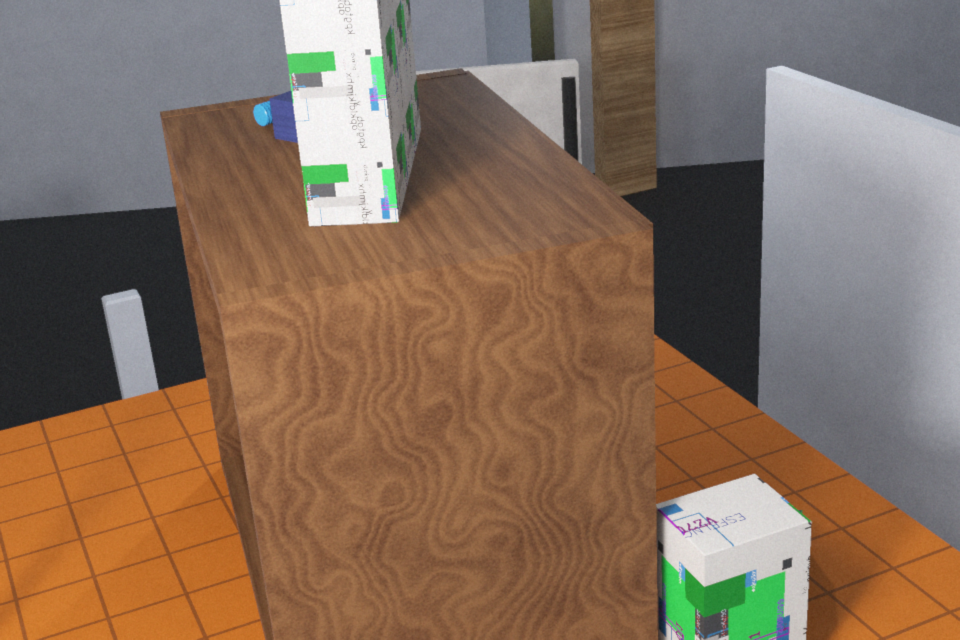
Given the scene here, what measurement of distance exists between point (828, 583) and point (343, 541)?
0.379 m

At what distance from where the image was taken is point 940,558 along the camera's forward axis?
96.5 centimetres

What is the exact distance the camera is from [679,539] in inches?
32.19

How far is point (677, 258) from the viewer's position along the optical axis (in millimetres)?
3817

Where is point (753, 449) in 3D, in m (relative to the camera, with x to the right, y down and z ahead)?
(0.227, 0.108, 1.115)

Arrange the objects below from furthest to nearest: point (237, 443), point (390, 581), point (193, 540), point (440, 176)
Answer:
point (237, 443) → point (193, 540) → point (440, 176) → point (390, 581)

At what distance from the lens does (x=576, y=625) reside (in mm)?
834

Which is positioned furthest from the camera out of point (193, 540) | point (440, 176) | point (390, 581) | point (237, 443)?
point (237, 443)

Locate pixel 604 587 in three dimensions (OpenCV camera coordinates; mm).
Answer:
(77, 165, 828)

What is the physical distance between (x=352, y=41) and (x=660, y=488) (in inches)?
19.50

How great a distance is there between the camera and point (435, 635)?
80.5cm

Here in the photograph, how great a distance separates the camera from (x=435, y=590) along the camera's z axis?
79.2cm

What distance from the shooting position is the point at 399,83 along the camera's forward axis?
2.652 ft

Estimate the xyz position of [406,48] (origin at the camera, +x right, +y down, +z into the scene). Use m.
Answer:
(-0.047, -0.173, 0.857)

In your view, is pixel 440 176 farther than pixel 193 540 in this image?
No

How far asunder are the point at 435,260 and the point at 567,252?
0.236 feet

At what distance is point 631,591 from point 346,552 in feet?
0.620

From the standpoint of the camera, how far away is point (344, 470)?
74.1 cm

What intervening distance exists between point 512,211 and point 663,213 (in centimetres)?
341.6

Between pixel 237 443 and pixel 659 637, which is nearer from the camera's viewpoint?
pixel 659 637

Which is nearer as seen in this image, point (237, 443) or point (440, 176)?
point (440, 176)

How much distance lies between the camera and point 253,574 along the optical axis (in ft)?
3.201

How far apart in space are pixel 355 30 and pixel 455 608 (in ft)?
1.120
